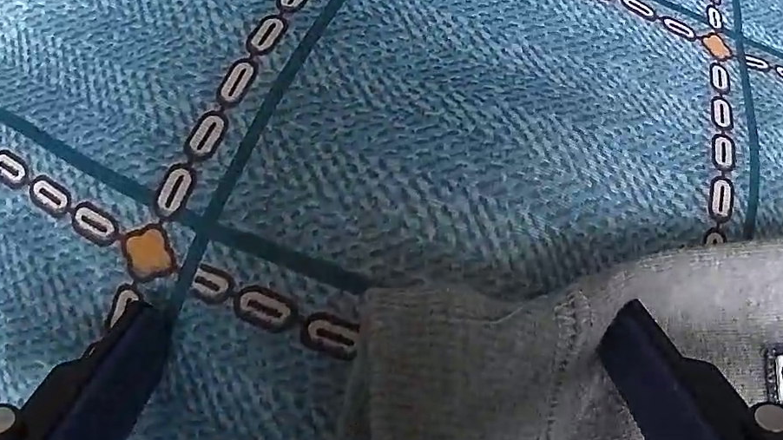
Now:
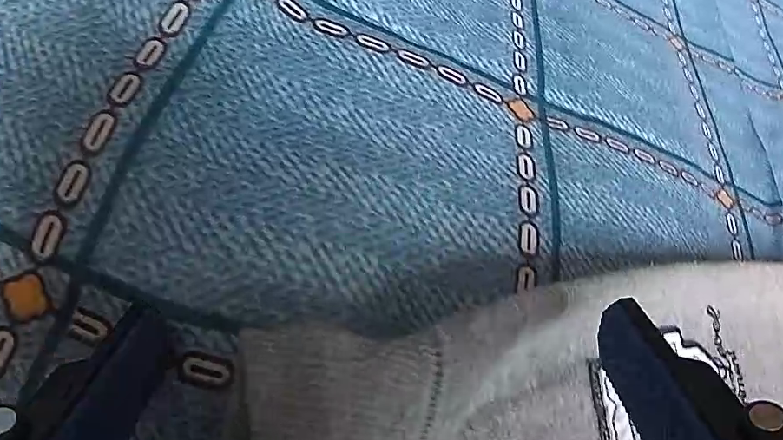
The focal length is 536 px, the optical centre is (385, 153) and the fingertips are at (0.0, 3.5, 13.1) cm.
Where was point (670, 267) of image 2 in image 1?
out of view
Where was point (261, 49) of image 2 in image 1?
out of view
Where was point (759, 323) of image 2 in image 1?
out of view
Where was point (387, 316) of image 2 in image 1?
[554, 290]
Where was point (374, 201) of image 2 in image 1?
[549, 148]
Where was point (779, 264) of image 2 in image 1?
out of view
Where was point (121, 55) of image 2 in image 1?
out of view
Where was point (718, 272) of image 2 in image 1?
out of view
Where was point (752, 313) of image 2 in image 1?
out of view
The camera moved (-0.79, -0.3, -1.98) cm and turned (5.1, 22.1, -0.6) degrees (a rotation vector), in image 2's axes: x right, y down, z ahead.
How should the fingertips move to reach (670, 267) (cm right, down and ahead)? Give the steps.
Same point in image 1: out of view, so can't triangulate
Depth by eye ≈ 17.5 cm
Right of the camera ≈ 10.6 cm
Down from the camera ≈ 4.2 cm
Offset = (right, down, depth) - fingertips = (10.6, 4.2, 17.5) - (0.0, 3.5, 13.1) = (10.6, 0.7, 4.4) cm
Between the fingers? no
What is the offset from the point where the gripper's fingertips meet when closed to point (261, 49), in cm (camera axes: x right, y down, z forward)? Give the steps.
Same point in image 1: out of view, so can't triangulate
Depth by eye ≈ 17.1 cm
Right of the camera ≈ -4.1 cm
Down from the camera ≈ -3.4 cm
Offset = (right, down, depth) - fingertips = (-4.1, -3.4, 17.1) - (0.0, 3.5, 13.1) = (-4.1, -6.9, 4.0) cm
Between the fingers? no
